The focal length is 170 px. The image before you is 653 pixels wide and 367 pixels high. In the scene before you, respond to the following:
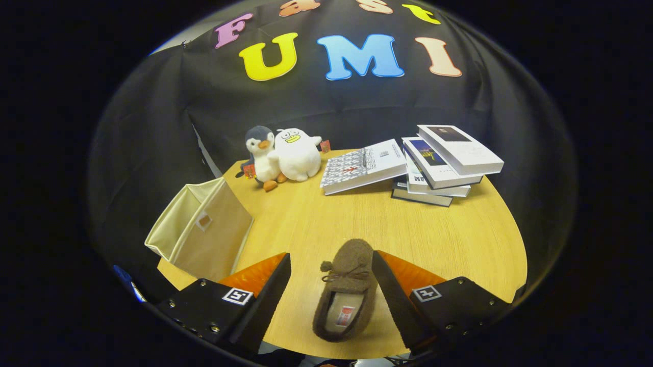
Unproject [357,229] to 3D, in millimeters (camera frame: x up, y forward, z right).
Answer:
(-103, 367, 60)

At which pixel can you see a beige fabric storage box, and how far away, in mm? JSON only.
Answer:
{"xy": [204, 231], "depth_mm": 263}

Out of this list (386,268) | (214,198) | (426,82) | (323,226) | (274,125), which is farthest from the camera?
(274,125)

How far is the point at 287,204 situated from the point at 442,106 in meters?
0.822

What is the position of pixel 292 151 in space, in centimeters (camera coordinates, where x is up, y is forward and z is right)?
(14.1, 50.6, -12.2)

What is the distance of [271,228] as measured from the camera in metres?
0.425

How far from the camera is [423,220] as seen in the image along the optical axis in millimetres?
335

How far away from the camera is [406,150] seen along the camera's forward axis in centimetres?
46.0

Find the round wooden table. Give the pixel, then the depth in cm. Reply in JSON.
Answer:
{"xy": [433, 239], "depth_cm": 29.1}

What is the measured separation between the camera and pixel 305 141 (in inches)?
20.86

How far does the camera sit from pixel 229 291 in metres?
0.063

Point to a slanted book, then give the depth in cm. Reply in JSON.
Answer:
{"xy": [362, 165], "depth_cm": 45.0}

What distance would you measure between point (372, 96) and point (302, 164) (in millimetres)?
474

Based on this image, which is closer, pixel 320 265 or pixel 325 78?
pixel 320 265

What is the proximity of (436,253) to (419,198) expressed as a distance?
164 mm

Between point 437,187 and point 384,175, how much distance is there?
0.449 ft

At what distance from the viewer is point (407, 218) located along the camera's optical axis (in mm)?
352

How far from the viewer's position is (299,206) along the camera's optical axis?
471mm

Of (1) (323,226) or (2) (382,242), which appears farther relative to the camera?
(1) (323,226)

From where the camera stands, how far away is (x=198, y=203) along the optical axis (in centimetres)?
40.2

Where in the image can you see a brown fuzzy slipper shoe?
(347, 291)
